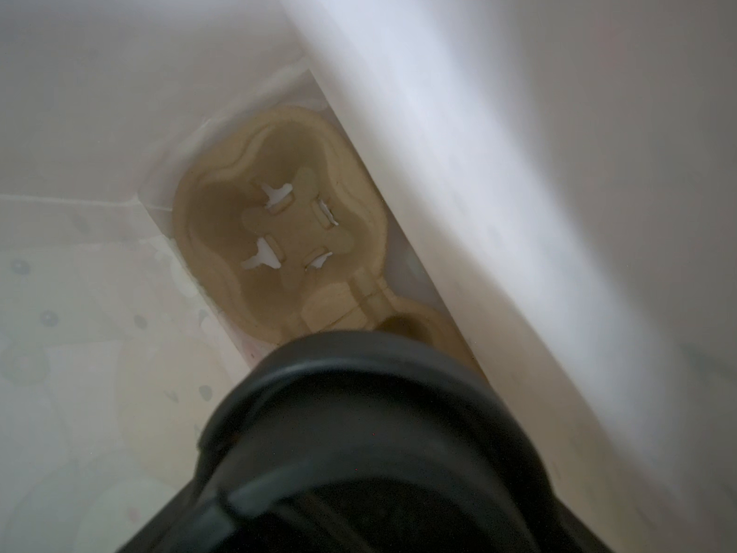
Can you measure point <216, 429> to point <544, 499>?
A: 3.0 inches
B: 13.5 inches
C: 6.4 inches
A
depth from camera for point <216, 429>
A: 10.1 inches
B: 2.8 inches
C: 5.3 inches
B
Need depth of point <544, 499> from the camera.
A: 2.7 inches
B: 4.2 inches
A
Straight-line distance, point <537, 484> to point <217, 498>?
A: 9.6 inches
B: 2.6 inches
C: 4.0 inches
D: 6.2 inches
B
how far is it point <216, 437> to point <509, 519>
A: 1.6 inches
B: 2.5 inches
B
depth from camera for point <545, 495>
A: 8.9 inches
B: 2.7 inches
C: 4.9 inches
B
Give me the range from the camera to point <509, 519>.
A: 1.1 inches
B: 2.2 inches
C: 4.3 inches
B
